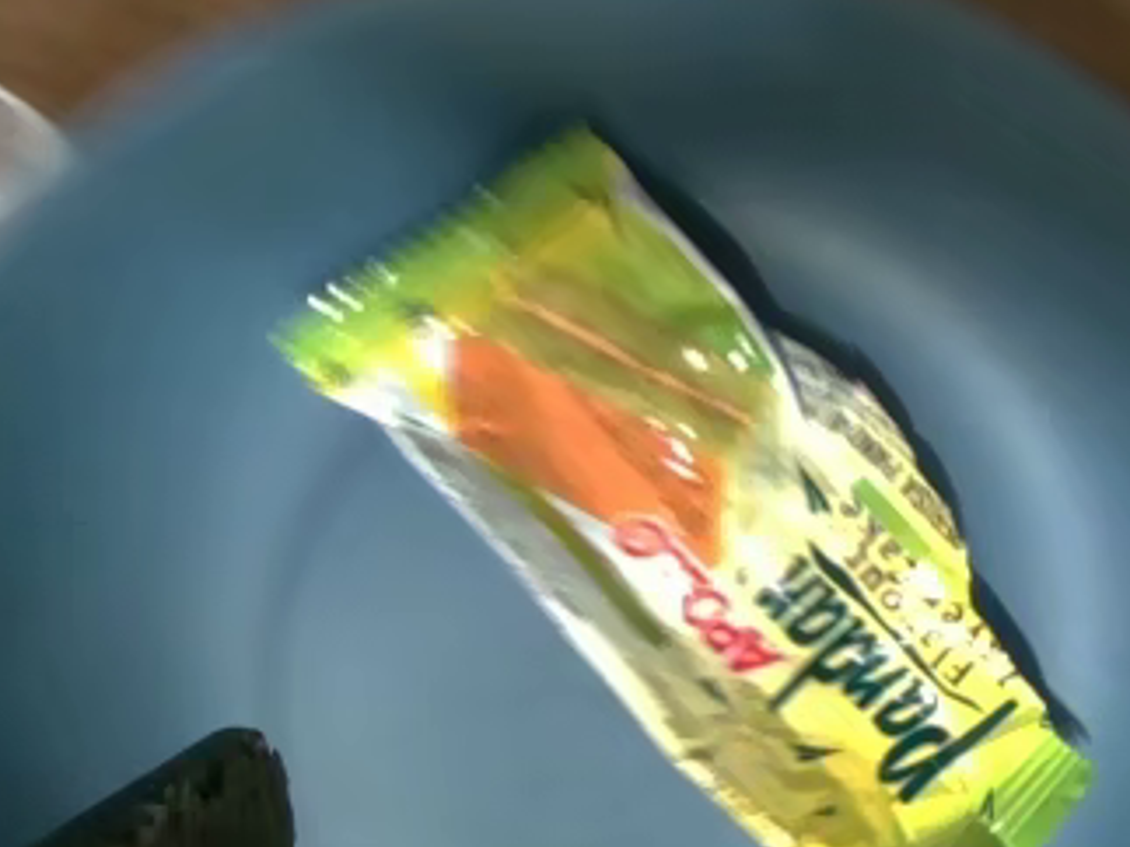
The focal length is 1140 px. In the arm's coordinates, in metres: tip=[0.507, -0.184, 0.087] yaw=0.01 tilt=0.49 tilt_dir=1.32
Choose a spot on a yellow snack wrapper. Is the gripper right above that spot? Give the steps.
Yellow snack wrapper: at (669, 463)
Where the gripper would land: (646, 616)
Gap right in the image ≈ 0.003 m
Gap up in the image ≈ 0.023 m
Image right, in the arm's axes = (cos(yaw), sin(yaw)) = (cos(0.01), sin(0.01)) = (1.000, 0.010)
Image up, in the arm's axes = (-sin(yaw), cos(yaw)) = (-0.010, 1.000)
Move = gap right × image right + gap up × image up = 0.003 × (1.000, 0.010) + 0.023 × (-0.010, 1.000) = (0.003, 0.023) m
New position = tip + move = (0.507, -0.184) + (0.003, 0.023) = (0.510, -0.161) m
Distance to move = √(0.003² + 0.023²) = 0.023 m
Lined up (within 0.02 m)? 0.023 ≥ 0.02, so no
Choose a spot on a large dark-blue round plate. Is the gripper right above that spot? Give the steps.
Large dark-blue round plate: at (148, 558)
Where the gripper would land: (646, 616)
Gap right in the image ≈ -0.074 m
Gap up in the image ≈ 0.008 m
Image right, in the arm's axes = (cos(yaw), sin(yaw)) = (cos(0.01), sin(0.01)) = (1.000, 0.010)
Image up, in the arm's axes = (-sin(yaw), cos(yaw)) = (-0.010, 1.000)
Move = gap right × image right + gap up × image up = -0.074 × (1.000, 0.010) + 0.008 × (-0.010, 1.000) = (-0.074, 0.007) m
New position = tip + move = (0.507, -0.184) + (-0.074, 0.007) = (0.433, -0.177) m
Distance to move = √((-0.074)² + 0.007²) = 0.074 m
Lined up (within 0.02 m)? 0.074 ≥ 0.02, so no
